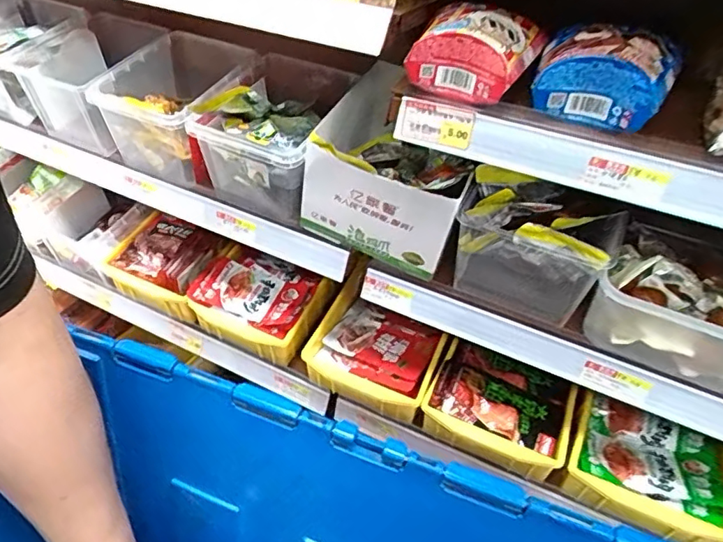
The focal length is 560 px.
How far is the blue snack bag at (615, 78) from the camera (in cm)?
51.8
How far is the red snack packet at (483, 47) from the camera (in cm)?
53.9
